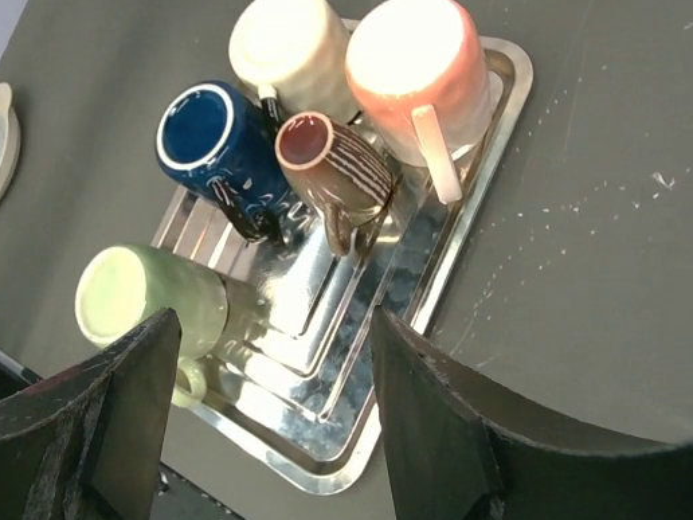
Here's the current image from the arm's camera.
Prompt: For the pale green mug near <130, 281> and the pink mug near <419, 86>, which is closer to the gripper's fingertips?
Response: pink mug

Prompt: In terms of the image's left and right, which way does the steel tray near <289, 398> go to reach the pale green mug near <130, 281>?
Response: left

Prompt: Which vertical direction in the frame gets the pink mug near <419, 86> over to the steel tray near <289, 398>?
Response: down

